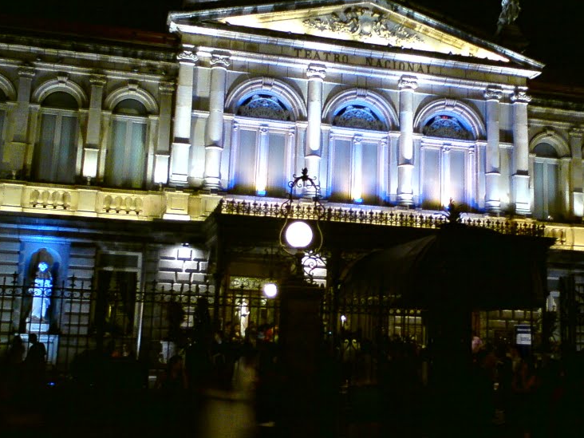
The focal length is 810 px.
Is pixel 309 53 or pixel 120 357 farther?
pixel 309 53

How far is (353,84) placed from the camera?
28.3m

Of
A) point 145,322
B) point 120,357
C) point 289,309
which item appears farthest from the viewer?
point 145,322

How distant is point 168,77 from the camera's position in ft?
92.4

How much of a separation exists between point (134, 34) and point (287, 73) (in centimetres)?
547

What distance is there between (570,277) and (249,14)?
15.0m

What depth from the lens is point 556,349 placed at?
2516 cm

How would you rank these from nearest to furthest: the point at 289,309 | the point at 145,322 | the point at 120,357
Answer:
the point at 289,309, the point at 120,357, the point at 145,322

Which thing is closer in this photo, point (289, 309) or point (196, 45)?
point (289, 309)

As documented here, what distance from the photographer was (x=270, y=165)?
2775 centimetres

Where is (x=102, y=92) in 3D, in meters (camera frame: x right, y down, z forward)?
(-6.49, -4.32, 27.81)

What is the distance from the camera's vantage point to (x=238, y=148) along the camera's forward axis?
27.5 metres

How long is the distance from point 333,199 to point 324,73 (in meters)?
4.43

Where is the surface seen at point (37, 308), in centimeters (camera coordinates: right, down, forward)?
(-818, 286, 2648)

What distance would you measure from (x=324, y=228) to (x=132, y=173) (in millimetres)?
7702

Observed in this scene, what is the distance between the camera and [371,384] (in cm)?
986

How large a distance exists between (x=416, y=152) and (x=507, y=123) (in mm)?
3785

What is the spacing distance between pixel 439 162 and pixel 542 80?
698 centimetres

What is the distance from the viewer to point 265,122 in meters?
27.8

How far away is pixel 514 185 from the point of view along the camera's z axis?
94.1ft

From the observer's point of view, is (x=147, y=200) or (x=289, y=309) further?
(x=147, y=200)

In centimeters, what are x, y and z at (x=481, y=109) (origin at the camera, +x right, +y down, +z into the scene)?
(698, -402, 2926)

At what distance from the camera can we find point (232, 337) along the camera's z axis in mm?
22269
